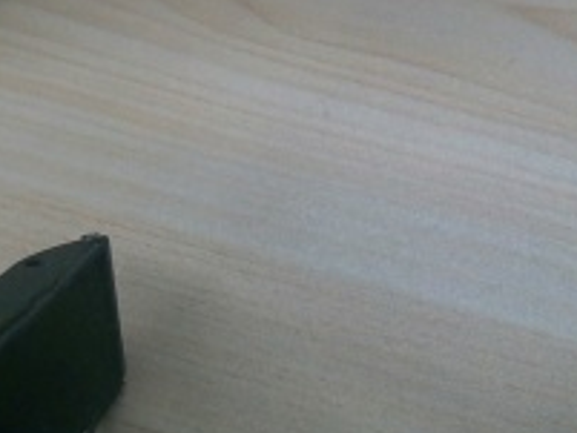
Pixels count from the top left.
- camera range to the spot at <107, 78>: 130 millimetres
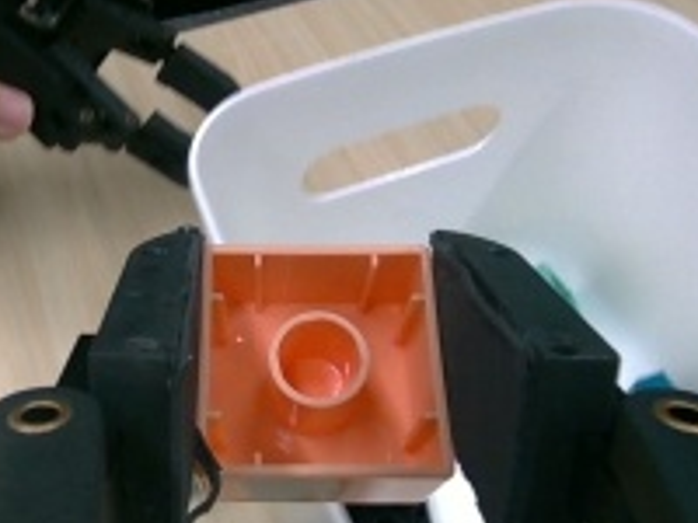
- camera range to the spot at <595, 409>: 76 millimetres
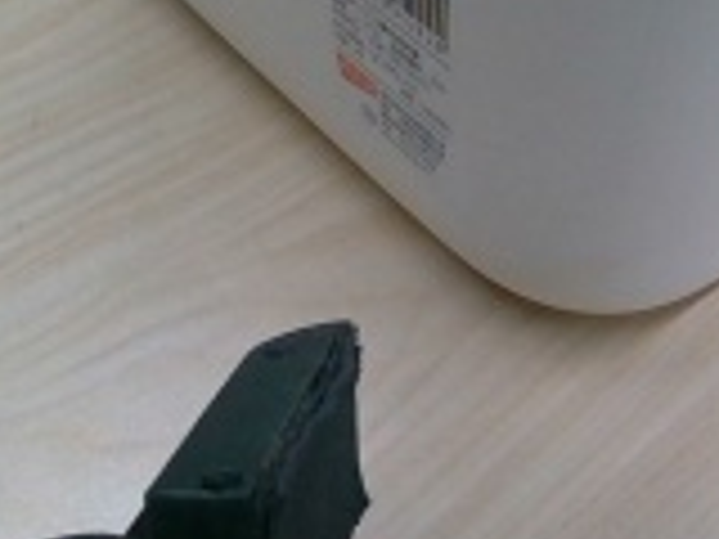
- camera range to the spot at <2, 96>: 213 millimetres
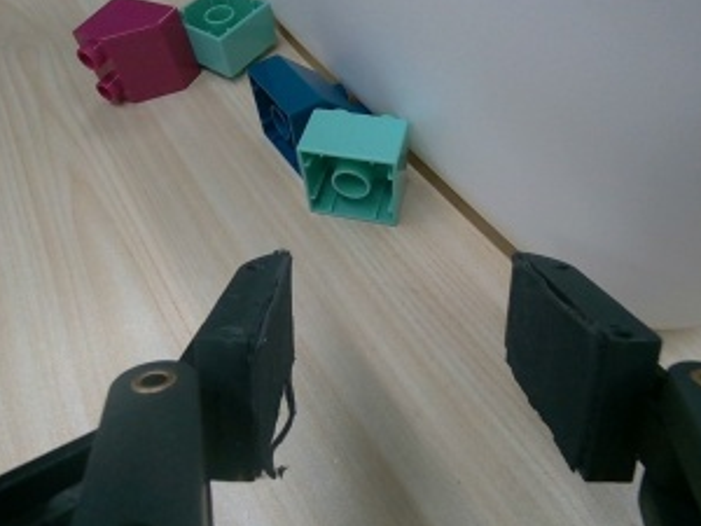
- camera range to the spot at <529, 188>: 135 millimetres
